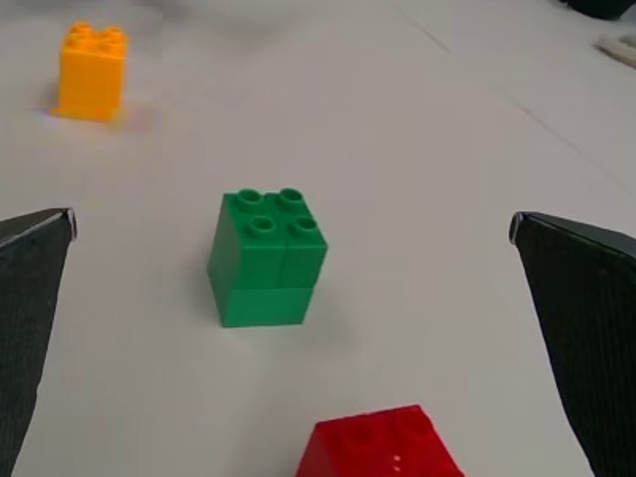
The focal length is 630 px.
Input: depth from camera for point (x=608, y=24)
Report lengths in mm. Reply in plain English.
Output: The camera sees point (x=608, y=24) at a depth of 811 millimeters.
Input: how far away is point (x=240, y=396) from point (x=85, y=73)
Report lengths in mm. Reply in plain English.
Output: Measured in 3D, the distance from point (x=85, y=73) to point (x=240, y=396) is 180 millimeters.
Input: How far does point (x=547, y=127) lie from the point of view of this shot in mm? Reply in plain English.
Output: The camera depth at point (x=547, y=127) is 454 millimeters.
